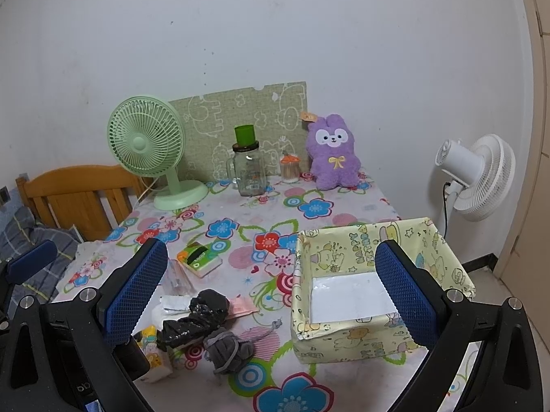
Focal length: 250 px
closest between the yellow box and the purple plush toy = the yellow box
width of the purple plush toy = 122 millimeters
